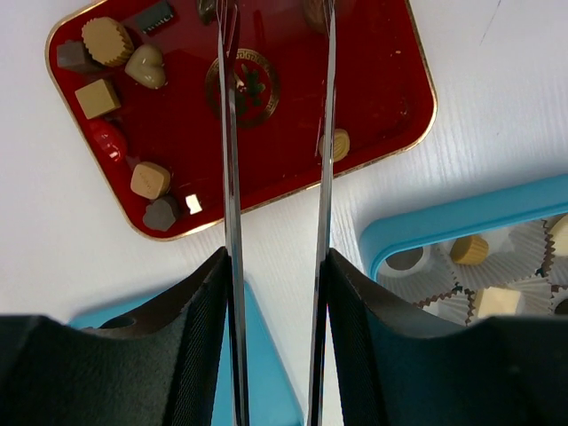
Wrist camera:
the red tray at (385, 108) left-right offset from the fingertips:
right: 7.6 cm
the tan square at (98, 98) separation from fingertips:
18.8 cm
distance from camera to the red tray at (385, 108):
24.6 cm
the cream heart at (145, 67) side-to-side offset from the fingertips:
left: 9.2 cm
forward distance from the fingertips along the approach axis to the cream heart at (145, 67):
15.2 cm
